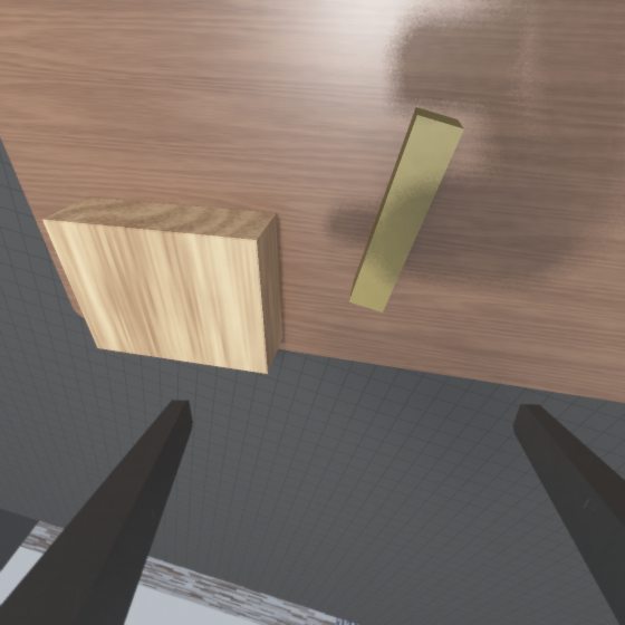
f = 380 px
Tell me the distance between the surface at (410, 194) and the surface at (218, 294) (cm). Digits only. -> 12
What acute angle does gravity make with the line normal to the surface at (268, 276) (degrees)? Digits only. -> 90
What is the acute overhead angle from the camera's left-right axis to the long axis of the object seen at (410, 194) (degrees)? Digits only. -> 77
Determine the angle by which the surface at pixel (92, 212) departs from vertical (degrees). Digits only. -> 0
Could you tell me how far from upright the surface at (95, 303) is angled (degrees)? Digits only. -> 90
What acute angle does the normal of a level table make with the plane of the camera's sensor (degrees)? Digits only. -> 53
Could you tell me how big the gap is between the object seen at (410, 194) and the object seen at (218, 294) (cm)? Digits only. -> 5
